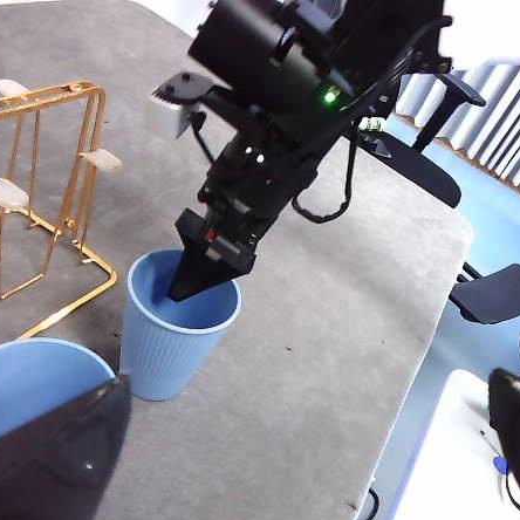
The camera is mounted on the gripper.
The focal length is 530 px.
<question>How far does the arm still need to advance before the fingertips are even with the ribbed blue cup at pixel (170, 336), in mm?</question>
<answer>About 222 mm</answer>
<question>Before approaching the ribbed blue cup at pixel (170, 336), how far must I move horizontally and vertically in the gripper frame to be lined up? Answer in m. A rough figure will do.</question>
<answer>Left: 0.10 m / down: 0.10 m</answer>
